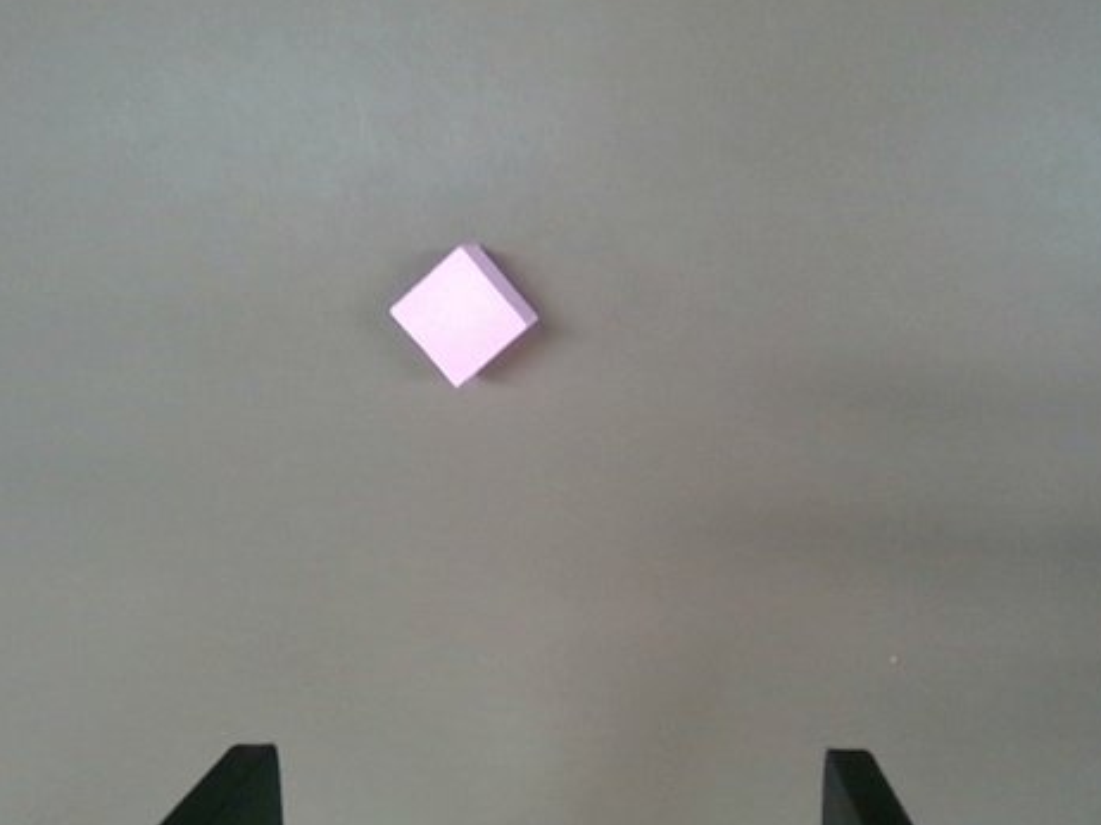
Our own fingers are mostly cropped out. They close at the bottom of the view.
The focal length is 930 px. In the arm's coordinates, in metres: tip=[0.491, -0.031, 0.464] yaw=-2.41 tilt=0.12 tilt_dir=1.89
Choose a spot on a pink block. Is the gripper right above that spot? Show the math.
Pink block: at (462, 312)
Where the gripper would land: (626, 411)
Gap right in the picture ≈ -0.096 m
Gap up in the picture ≈ 0.071 m
Picture right, in the arm's axes = (cos(yaw), sin(yaw)) = (cos(-2.41), sin(-2.41)) = (-0.744, -0.668)
Picture up, in the arm's axes = (-sin(yaw), cos(yaw)) = (0.668, -0.744)
Move = gap right * picture right + gap up * picture up = -0.096 * (-0.744, -0.668) + 0.071 * (0.668, -0.744) = (0.119, 0.011) m
New position = tip + move = (0.491, -0.031) + (0.119, 0.011) = (0.610, -0.020) m
Length of the move = sqrt(0.119^2 + 0.011^2) = 0.120 m
Lined up (within 0.02 m)? 0.120 >= 0.02, so no
